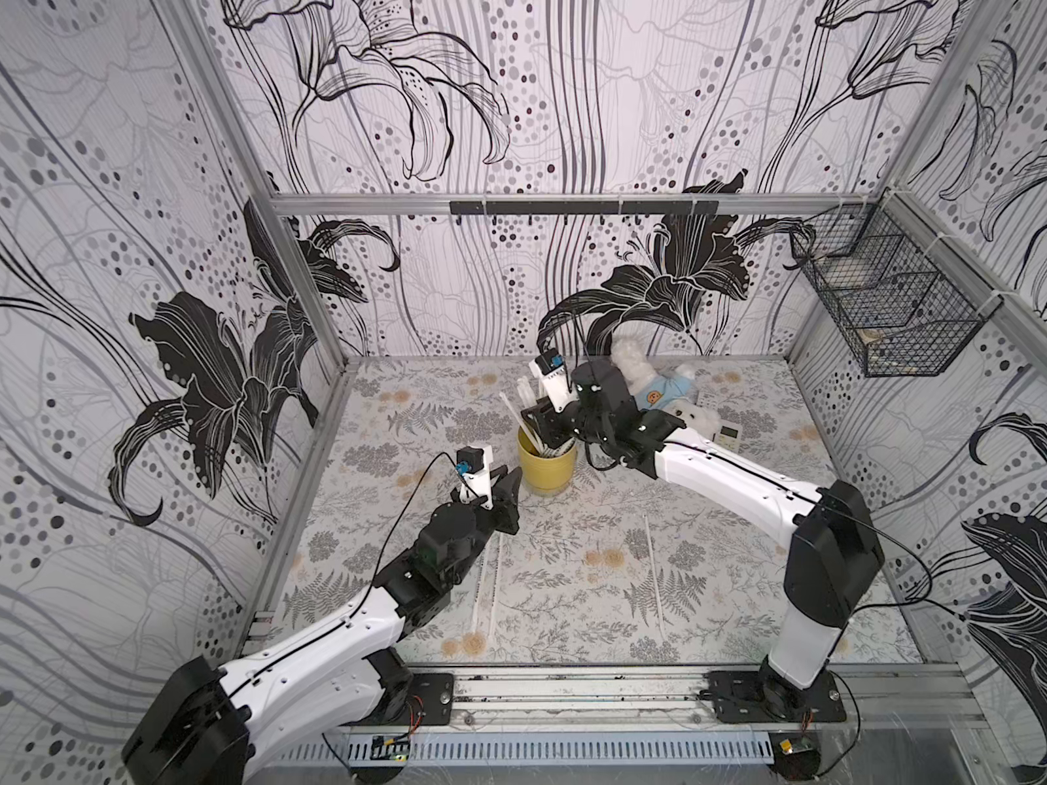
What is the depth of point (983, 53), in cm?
74.4
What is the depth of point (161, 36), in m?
0.695
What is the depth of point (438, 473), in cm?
102.8
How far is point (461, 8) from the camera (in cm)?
72.1
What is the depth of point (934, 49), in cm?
76.8
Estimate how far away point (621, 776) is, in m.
0.689
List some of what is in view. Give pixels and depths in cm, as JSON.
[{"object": "horizontal aluminium back bar", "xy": [575, 203], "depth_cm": 96.3}, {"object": "aluminium frame post", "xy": [186, 20], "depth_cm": 70.1}, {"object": "aluminium base rail", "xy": [479, 698], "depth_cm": 76.5}, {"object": "black wire basket", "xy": [896, 288], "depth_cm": 91.1}, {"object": "black hook rail", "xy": [455, 207], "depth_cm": 92.5}, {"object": "white slotted cable duct", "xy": [684, 750], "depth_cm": 71.2}]
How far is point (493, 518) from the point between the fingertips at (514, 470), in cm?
11.2
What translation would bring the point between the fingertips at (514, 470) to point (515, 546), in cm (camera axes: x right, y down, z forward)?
-0.4, 16.6, 13.2
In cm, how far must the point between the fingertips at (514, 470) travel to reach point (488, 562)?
22.6
